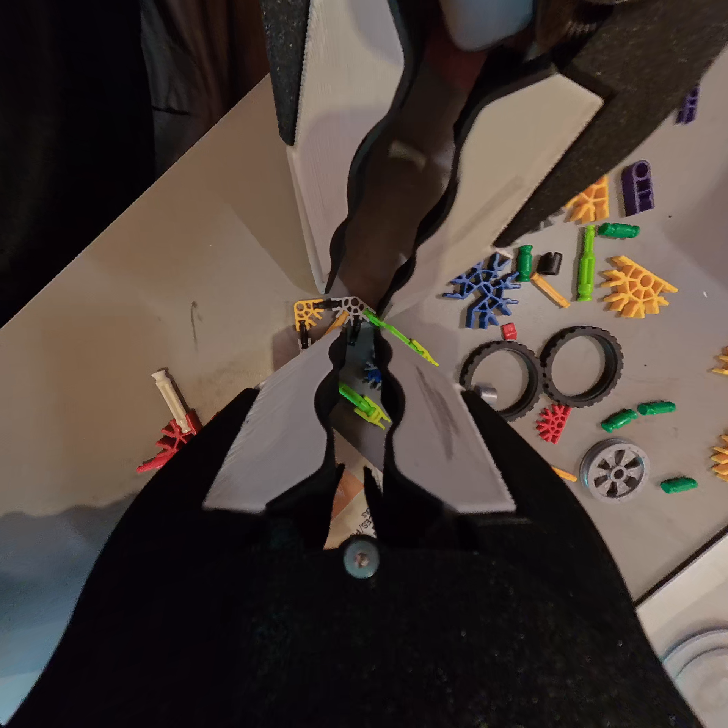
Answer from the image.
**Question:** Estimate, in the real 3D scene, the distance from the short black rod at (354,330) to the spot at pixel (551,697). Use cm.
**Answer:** ~13.2 cm

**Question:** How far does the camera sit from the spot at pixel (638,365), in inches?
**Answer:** ~6.8 in

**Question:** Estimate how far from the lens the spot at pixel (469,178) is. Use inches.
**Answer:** ~3.4 in

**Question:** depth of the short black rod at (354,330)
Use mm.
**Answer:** ~153 mm

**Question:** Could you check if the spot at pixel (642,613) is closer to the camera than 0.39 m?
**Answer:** yes

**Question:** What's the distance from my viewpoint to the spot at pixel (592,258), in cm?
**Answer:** ~15.3 cm

